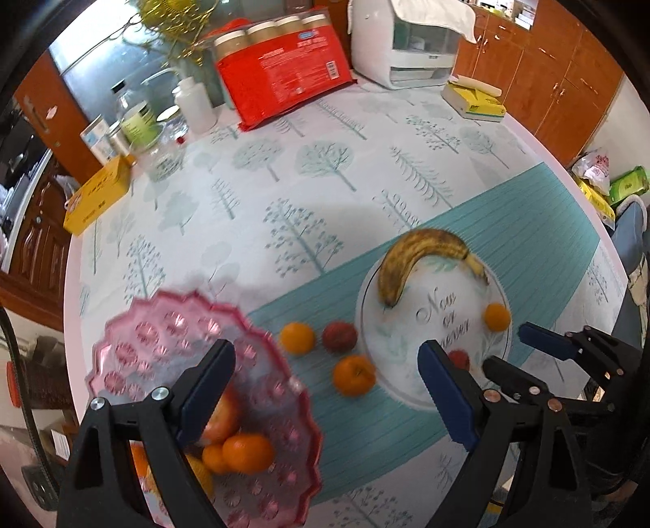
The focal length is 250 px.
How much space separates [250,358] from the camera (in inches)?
8.24

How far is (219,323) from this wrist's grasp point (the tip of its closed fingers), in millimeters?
124

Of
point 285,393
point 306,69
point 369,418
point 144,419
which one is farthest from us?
point 306,69

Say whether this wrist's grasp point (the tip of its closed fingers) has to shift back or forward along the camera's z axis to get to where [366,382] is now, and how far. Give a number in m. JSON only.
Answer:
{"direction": "forward", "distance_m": 0.080}

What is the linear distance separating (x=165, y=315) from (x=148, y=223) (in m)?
0.213

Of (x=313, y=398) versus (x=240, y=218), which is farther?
(x=240, y=218)

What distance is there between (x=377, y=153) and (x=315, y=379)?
13.40 inches

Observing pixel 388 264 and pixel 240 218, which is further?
pixel 240 218

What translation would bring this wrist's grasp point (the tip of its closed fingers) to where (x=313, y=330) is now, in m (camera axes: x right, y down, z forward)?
(-0.011, 0.023, 0.131)

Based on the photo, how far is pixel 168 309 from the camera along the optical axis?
215 mm

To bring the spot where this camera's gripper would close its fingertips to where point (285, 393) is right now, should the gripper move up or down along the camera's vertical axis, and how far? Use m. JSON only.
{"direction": "down", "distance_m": 0.062}

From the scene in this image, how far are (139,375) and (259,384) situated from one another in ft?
0.523

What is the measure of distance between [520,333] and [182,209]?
1.480 ft

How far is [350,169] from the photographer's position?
0.348 m

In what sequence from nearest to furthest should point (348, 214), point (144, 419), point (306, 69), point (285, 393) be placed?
point (144, 419) → point (285, 393) → point (348, 214) → point (306, 69)

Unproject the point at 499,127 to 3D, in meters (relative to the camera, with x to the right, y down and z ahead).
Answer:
(0.427, -0.359, 0.411)

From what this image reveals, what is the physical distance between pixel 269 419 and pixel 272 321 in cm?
10.6

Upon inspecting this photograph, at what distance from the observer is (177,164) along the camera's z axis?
1.238ft

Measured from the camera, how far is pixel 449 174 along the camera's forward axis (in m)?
0.344

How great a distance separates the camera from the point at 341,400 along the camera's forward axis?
0.761ft

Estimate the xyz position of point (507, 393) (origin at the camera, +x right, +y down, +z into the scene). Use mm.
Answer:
(118, 76, 114)

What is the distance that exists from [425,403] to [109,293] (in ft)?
1.531

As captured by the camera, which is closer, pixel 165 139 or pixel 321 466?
pixel 321 466

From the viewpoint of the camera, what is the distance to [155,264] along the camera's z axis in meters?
0.302

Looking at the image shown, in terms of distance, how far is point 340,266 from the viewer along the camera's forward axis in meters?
0.289

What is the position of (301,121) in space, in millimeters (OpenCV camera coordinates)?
(-42, -292, 407)

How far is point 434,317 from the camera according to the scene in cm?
26.0
